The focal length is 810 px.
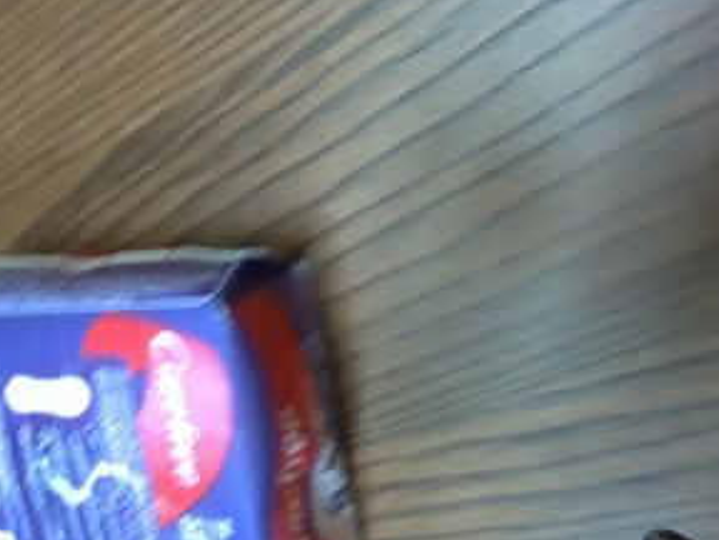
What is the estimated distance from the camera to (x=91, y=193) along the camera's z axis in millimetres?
264

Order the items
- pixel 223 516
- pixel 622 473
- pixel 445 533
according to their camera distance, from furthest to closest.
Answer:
pixel 445 533 → pixel 622 473 → pixel 223 516

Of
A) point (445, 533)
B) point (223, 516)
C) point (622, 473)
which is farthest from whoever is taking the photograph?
point (445, 533)

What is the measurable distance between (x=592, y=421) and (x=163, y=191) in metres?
0.14

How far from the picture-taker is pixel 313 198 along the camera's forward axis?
0.24m

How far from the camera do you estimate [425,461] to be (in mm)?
248

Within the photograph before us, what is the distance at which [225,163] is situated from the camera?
24.6cm

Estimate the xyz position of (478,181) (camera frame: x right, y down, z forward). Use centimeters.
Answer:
(3.1, -2.4, 22.4)

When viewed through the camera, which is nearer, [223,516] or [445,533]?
[223,516]

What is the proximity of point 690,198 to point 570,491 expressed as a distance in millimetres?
86

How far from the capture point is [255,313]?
0.681ft

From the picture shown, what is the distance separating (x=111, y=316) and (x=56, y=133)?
90 millimetres

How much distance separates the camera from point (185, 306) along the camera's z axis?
19.8 centimetres

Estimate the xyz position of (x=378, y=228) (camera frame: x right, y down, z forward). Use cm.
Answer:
(0.4, -1.2, 23.5)

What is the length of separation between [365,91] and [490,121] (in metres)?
0.04

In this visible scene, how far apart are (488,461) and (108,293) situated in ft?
0.39

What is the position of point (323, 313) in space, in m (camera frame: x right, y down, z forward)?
(-0.012, 0.013, 0.247)

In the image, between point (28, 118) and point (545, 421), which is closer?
point (545, 421)

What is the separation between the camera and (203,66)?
24.0 cm

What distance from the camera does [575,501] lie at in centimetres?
23.7

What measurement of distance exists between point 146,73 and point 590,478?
17.6cm

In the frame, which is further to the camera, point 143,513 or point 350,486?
point 350,486

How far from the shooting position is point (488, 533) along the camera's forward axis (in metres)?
0.25
